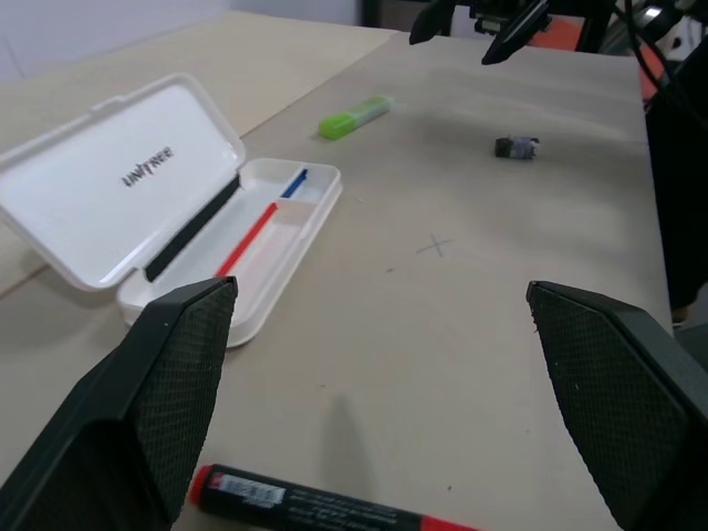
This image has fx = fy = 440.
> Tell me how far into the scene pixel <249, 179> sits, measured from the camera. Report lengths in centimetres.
~36.9 cm.
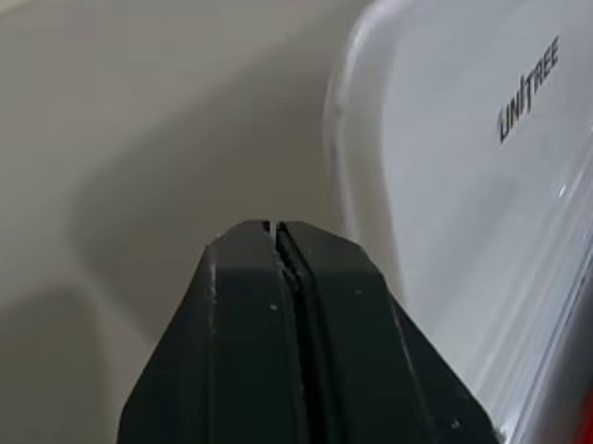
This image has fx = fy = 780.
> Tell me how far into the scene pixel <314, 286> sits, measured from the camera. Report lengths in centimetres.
~7.5 cm.
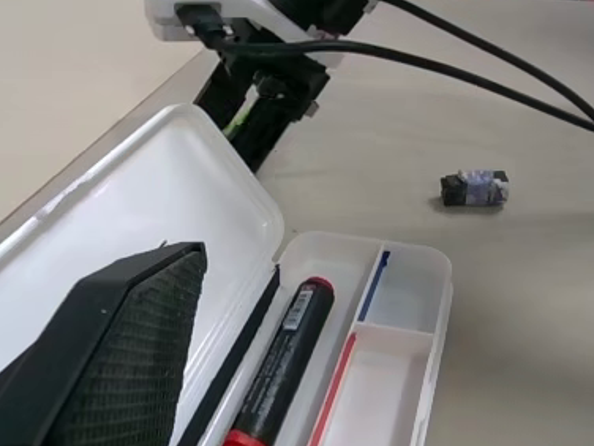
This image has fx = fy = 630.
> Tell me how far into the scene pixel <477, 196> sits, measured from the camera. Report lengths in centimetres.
~36.8 cm.
